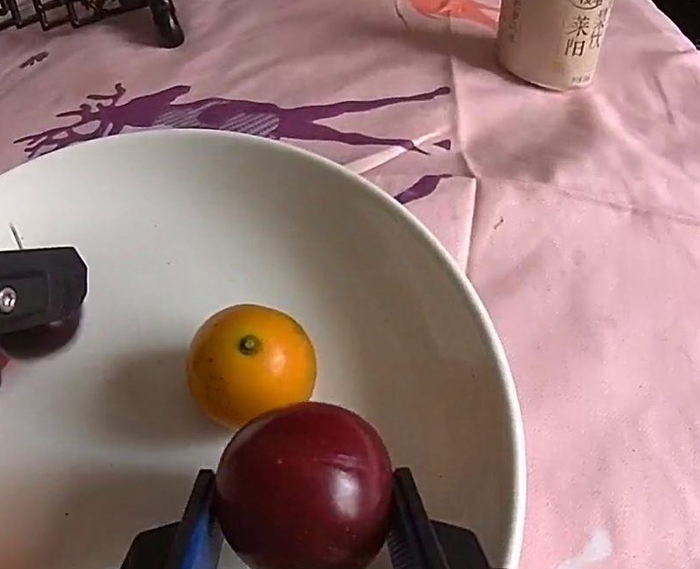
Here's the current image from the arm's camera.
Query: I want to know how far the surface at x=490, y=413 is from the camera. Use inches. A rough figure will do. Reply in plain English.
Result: About 5in from the camera.
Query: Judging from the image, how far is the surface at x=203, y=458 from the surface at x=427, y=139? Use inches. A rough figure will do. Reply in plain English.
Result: It comes to 7in.
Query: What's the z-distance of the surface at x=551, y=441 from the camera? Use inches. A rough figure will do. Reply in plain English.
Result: Somewhere near 6in.
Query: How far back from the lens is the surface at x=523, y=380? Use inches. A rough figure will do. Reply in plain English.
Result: About 7in from the camera.
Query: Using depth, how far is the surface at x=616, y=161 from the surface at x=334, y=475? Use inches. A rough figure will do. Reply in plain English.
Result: I get 8in.
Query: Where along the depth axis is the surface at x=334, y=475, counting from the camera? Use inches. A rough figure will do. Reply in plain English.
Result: Its depth is about 4in.
